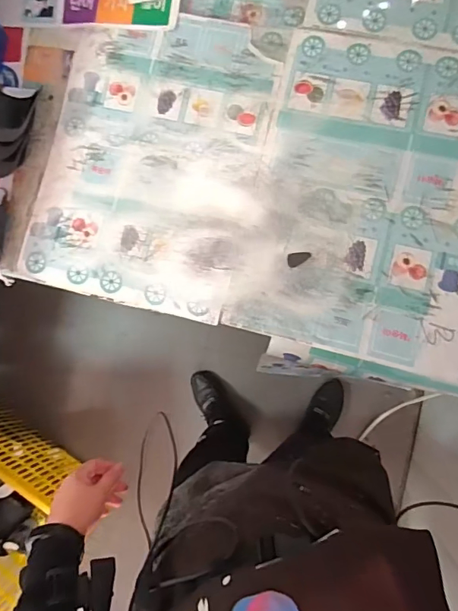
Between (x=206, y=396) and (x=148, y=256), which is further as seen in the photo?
(x=206, y=396)

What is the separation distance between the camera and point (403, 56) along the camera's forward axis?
2.419 feet

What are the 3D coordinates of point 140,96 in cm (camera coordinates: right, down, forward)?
(-16.0, -38.0, 80.4)

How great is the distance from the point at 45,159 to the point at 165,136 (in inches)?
9.23

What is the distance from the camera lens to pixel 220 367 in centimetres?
162.6

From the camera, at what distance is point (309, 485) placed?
523mm

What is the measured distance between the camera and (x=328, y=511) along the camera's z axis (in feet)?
1.587

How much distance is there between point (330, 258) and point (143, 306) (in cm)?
33.3

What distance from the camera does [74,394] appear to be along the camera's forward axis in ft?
5.399

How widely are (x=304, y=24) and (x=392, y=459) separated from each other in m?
1.264

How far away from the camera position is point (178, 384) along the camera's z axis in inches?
64.12

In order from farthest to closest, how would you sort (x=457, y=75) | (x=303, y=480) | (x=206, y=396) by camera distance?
(x=206, y=396), (x=457, y=75), (x=303, y=480)

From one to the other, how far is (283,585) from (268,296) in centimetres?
47.7

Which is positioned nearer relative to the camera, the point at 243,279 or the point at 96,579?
the point at 96,579

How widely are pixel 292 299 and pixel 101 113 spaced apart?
0.489 metres

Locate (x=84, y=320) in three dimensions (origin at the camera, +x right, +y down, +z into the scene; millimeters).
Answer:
(-519, 51, 1628)

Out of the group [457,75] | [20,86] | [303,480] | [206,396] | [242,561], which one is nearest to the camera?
[242,561]

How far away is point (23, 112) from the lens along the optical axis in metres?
0.791

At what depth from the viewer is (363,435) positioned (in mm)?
1450

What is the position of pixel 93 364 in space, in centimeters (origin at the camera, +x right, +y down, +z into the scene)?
(-48.8, 21.1, 163.9)

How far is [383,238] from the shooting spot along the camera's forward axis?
2.398 feet

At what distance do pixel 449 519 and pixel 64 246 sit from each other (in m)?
1.022

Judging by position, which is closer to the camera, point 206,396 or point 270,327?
point 270,327
